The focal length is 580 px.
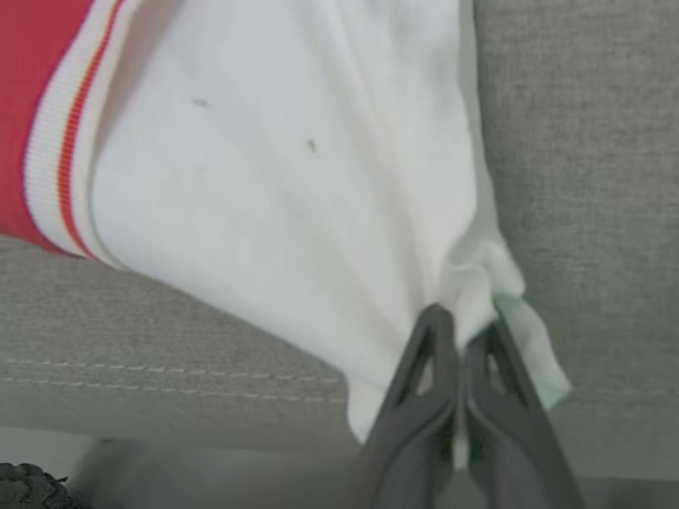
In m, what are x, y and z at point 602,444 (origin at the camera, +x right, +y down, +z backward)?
(0.059, 0.043, -0.119)

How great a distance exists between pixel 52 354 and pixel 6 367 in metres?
0.019

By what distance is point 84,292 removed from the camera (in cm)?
17.9

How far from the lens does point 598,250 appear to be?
0.377 feet

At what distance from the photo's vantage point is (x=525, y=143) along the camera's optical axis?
121 millimetres

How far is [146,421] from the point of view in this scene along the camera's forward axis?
174mm

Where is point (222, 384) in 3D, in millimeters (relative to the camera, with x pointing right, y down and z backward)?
(-31, 35, -163)

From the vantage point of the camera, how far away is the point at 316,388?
15.0 centimetres

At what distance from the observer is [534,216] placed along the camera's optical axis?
120mm

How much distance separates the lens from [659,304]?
0.363 ft

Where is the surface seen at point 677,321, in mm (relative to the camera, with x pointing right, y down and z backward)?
(71, 14, -109)

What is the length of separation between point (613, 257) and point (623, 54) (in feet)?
0.140

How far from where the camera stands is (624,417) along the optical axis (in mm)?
116

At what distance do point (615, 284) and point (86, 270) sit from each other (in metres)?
0.143

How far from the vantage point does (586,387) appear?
11.8 cm

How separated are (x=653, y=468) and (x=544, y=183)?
69mm

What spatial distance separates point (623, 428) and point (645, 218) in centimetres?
4.7
